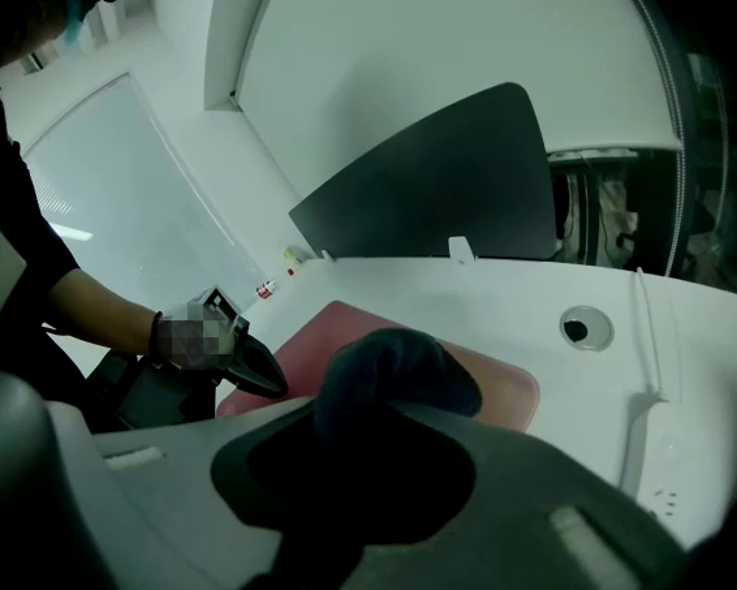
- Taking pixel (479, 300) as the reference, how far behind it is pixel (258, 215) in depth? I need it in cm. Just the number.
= 59.5
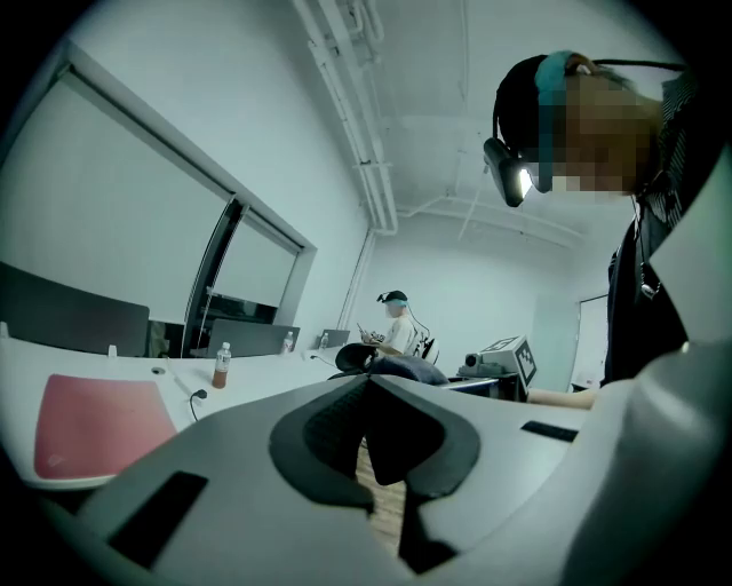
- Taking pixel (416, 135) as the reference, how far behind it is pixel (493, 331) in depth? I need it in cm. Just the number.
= 49.9
